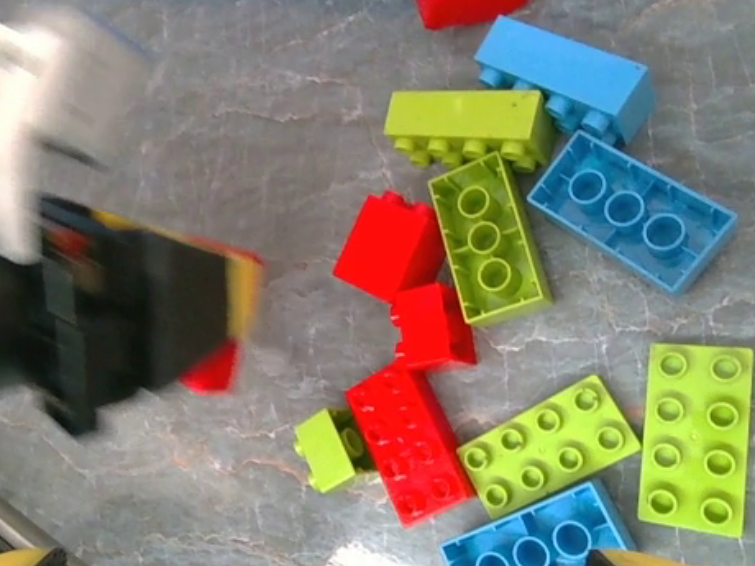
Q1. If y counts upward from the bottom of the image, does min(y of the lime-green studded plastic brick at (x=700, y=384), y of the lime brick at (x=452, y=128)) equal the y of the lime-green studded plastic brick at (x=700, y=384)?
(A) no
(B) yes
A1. (B)

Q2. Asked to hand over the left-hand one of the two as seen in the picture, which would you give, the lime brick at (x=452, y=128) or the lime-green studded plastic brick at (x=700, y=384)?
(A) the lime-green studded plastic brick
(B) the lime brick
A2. (B)

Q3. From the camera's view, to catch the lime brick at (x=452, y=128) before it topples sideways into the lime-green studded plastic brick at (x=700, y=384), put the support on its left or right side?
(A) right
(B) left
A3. (A)

